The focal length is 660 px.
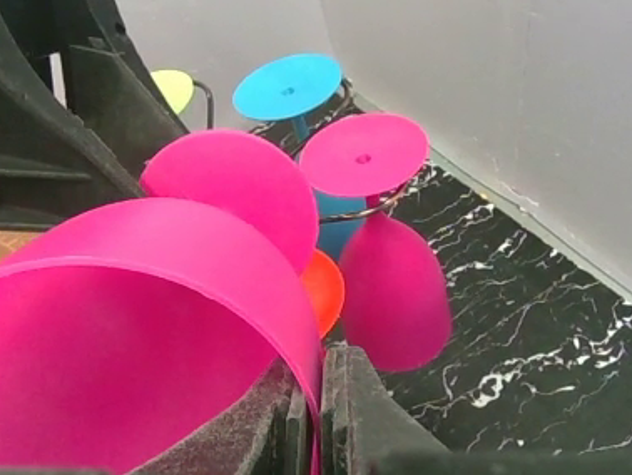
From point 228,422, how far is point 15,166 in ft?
0.636

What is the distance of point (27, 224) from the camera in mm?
259

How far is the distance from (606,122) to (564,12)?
0.362 ft

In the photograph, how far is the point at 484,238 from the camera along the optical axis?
770 millimetres

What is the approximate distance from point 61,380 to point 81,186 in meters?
0.110

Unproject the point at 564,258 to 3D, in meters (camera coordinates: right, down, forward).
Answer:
(0.279, 0.024, 0.724)

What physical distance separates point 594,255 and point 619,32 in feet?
0.816

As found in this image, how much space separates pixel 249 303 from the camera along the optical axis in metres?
0.116

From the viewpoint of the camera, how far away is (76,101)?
296mm

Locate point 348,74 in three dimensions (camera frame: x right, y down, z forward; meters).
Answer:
(0.052, -0.252, 1.044)

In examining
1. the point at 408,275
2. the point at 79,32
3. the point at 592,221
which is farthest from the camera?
the point at 592,221

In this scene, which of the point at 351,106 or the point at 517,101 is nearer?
the point at 517,101

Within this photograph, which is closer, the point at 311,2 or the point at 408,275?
the point at 408,275

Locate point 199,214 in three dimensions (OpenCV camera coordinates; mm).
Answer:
(-25, -5, 146)

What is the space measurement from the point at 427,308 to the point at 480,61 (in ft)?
1.314

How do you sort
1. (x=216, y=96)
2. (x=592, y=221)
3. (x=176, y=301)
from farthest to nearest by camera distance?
1. (x=216, y=96)
2. (x=592, y=221)
3. (x=176, y=301)

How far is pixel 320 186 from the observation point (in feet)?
1.228

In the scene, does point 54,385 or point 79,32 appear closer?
point 54,385

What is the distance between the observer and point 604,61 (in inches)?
23.29

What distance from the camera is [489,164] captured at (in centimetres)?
82.5

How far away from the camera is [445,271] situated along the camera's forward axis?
0.748 metres

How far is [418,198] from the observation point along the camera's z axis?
84.1 cm

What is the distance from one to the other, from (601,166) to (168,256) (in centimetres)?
62.8
